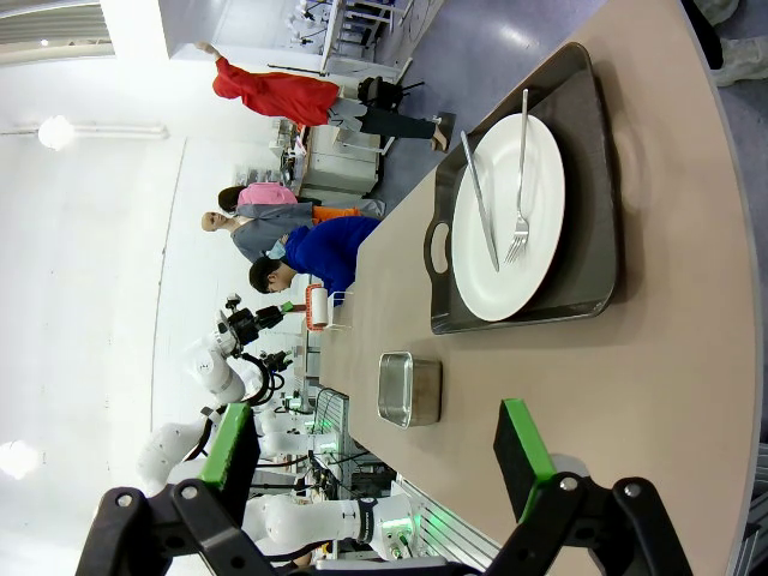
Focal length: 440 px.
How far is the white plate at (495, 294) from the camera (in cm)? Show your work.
Real size ≈ 21.1 cm
Edge pixels: (491, 321), (519, 150)
Size in the image = √((519 − 491)² + (321 − 150)²) = 173 px
Distance = focal length × real size ÷ size in the image = 440 × 21.1 ÷ 173 = 53.7 cm
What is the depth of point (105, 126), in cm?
430.7
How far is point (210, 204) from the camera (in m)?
4.955
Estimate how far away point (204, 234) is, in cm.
489.1
